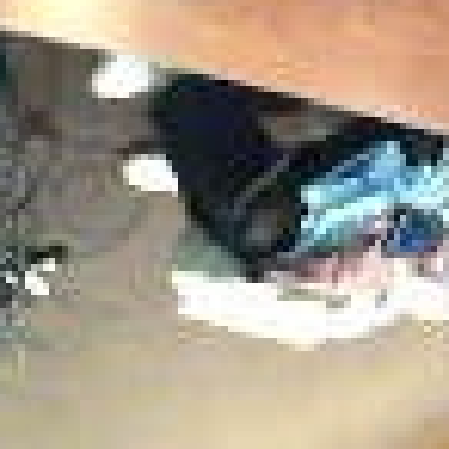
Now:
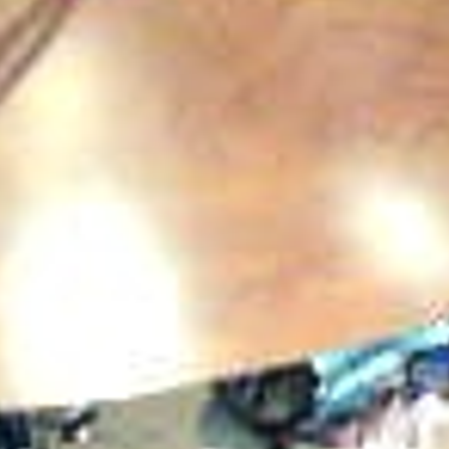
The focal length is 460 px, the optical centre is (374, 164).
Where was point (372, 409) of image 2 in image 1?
[353, 246]
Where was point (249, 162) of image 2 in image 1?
out of view
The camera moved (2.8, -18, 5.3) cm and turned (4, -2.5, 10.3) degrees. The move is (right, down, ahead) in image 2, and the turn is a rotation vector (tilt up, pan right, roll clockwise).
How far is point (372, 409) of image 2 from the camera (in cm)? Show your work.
Match in image 1: (353, 246)
Lens distortion: too large to triangulate
Depth by eye ≈ 61.4 cm
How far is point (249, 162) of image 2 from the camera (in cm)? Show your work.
Match in image 1: out of view, so can't triangulate
Depth by eye ≈ 26.4 cm
